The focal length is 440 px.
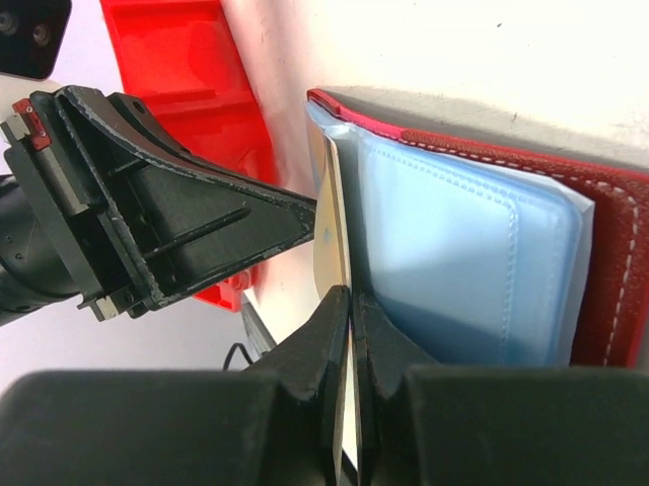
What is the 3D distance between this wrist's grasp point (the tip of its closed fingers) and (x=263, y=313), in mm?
453

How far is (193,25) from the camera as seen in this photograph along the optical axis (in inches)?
12.30

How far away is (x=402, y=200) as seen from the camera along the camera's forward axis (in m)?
0.11

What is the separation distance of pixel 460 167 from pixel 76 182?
164 mm

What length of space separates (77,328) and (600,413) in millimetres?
825

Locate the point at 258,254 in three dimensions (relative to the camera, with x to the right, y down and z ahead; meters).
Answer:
(-0.030, 0.005, 0.206)

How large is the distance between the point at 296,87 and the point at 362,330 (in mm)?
150

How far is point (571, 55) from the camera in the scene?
72 mm

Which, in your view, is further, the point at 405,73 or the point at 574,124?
the point at 405,73

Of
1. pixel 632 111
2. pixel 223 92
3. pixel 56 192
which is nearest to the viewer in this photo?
pixel 632 111

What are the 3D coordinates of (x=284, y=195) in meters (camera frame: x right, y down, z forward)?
(-0.018, -0.022, 0.203)

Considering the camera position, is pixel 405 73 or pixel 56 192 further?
pixel 56 192

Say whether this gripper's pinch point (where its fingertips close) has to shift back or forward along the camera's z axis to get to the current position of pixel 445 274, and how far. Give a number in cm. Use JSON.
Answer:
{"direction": "back", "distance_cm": 5.0}

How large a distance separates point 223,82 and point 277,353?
25.3cm

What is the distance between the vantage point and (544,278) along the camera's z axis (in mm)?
73

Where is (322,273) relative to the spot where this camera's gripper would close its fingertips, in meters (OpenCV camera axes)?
(-0.009, -0.006, 0.018)

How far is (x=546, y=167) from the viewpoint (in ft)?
0.25

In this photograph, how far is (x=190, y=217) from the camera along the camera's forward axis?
205 mm

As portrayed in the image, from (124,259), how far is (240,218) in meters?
0.05

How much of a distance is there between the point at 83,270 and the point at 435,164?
0.524ft

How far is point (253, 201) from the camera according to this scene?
0.20 m

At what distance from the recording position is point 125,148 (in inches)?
7.50

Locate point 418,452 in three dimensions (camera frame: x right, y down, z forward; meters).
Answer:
(0.006, 0.014, 0.030)

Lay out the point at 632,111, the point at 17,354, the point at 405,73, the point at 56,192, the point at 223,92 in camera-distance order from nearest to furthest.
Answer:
the point at 632,111
the point at 405,73
the point at 56,192
the point at 223,92
the point at 17,354

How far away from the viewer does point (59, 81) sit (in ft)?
2.20

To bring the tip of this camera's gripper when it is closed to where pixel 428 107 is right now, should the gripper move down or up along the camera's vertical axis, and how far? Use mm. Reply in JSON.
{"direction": "up", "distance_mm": 55}

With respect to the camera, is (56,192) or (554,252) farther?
(56,192)
